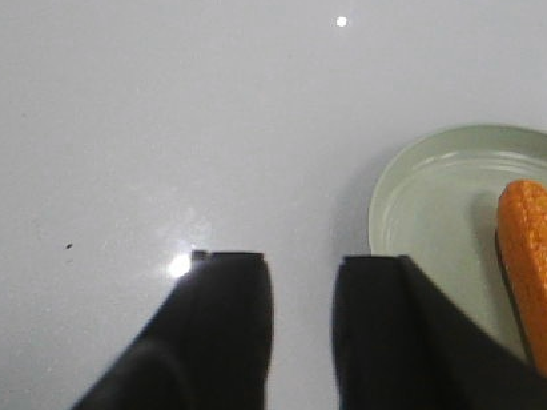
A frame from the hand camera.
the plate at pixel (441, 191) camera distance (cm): 40.3
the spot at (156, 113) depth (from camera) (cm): 43.5
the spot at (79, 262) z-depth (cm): 36.3
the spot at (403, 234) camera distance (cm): 38.1
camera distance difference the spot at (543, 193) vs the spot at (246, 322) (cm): 27.9
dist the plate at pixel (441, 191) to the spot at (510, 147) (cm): 6.2
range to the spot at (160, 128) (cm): 42.7
